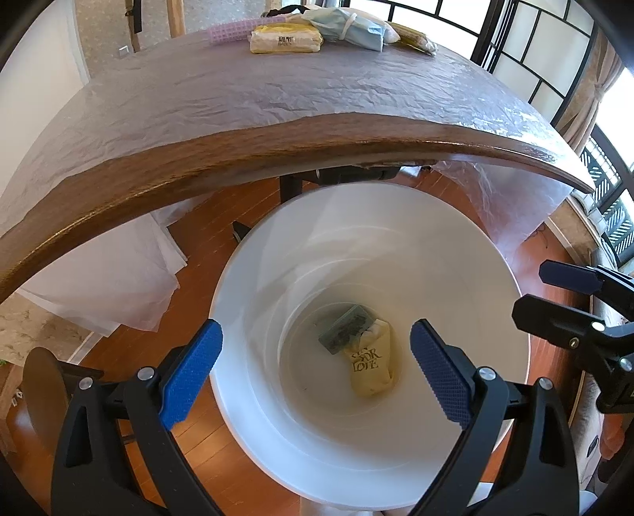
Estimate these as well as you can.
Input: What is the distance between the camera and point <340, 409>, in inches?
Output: It's roughly 12.0 in from the lens.
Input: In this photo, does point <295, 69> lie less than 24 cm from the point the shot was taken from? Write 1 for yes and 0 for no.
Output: 1
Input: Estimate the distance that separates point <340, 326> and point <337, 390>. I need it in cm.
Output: Best guess: 10.0 cm.
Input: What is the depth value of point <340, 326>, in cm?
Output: It's about 36.0 cm away.
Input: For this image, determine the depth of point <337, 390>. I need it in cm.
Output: Around 33.1 cm.
